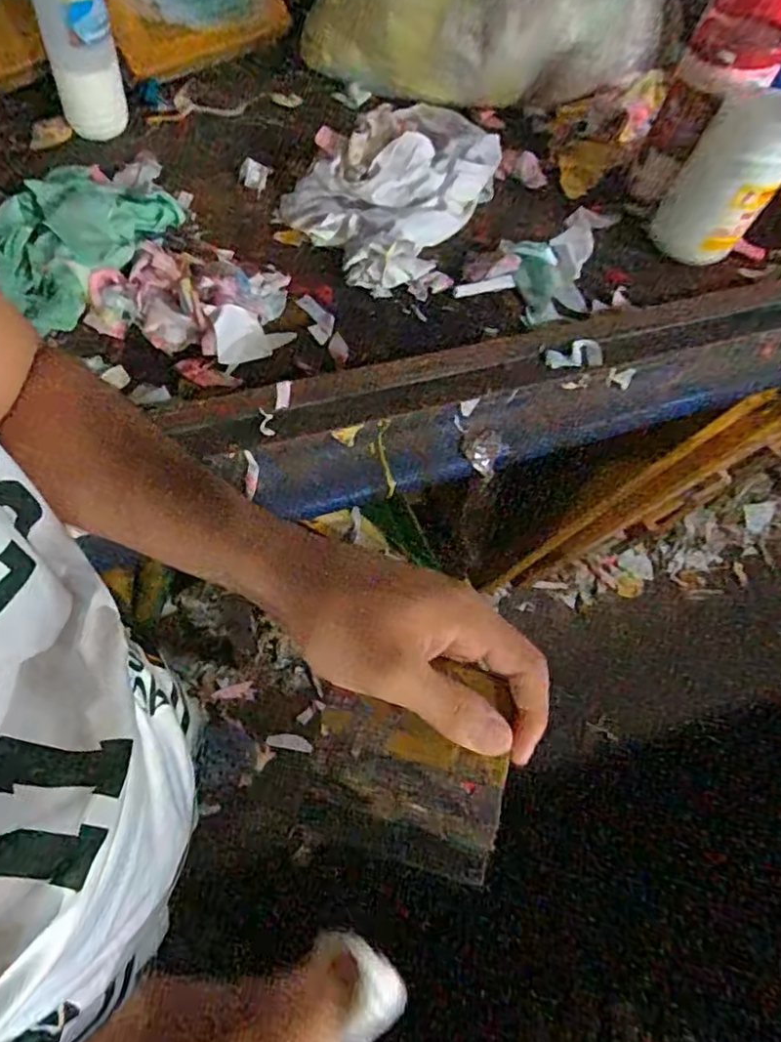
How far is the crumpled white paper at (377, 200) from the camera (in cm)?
75.5
